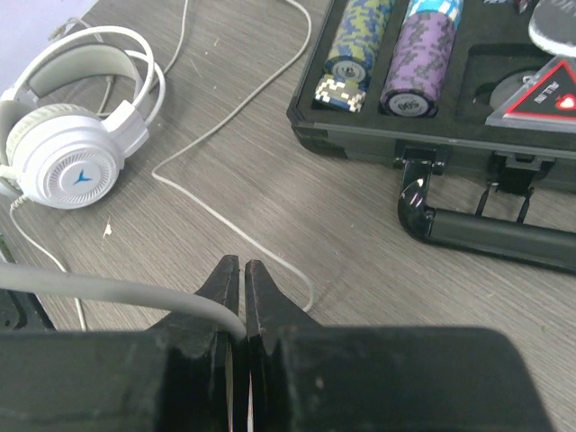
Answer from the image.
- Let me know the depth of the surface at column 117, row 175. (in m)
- 0.38 metres.
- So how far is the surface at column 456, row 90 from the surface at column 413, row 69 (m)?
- 0.03 metres.
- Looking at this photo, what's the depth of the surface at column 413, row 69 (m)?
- 0.28 metres.
